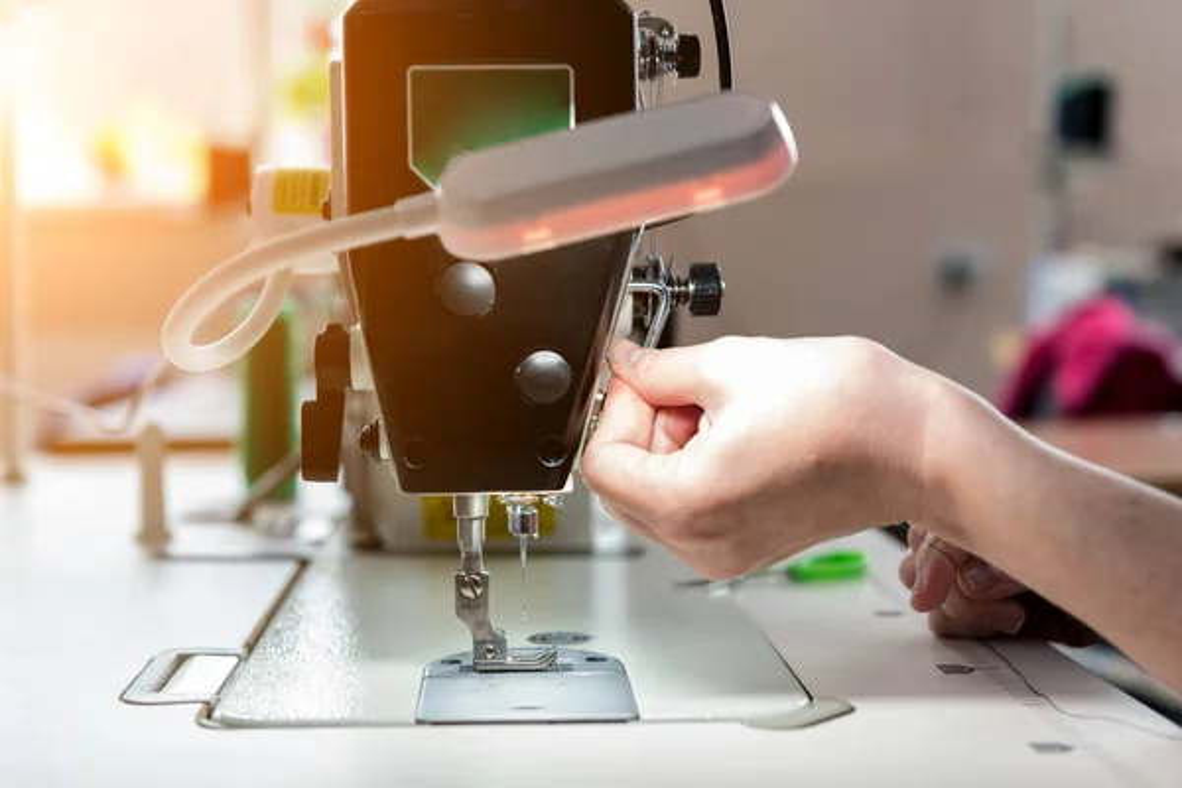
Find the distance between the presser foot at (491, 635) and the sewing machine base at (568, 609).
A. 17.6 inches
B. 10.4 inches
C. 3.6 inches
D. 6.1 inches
C. 3.6 inches

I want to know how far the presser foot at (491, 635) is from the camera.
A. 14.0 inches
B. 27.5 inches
B. 27.5 inches

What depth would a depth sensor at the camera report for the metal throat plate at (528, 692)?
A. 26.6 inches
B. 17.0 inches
A. 26.6 inches

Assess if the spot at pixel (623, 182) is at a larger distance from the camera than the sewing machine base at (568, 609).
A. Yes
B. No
B. No

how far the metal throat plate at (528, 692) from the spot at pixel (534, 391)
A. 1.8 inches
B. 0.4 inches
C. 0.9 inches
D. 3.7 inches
D. 3.7 inches

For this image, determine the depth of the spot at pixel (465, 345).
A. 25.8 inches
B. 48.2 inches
A. 25.8 inches

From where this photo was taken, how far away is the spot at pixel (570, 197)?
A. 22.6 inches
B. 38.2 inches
A. 22.6 inches

